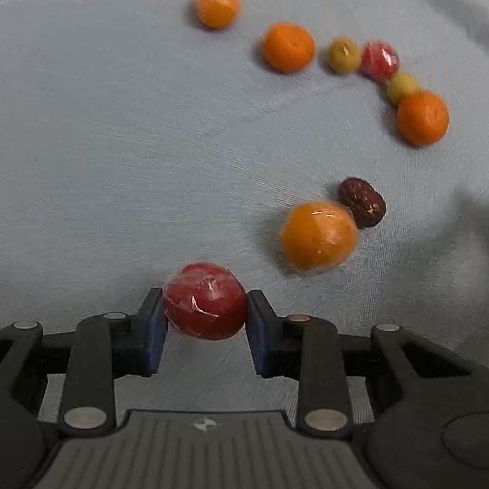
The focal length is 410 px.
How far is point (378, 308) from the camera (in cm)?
19.9
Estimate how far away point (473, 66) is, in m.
0.288
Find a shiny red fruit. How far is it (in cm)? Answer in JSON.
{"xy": [205, 301], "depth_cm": 13.2}
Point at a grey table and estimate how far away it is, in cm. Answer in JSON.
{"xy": [28, 163], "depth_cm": 23.1}
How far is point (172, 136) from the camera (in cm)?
24.4
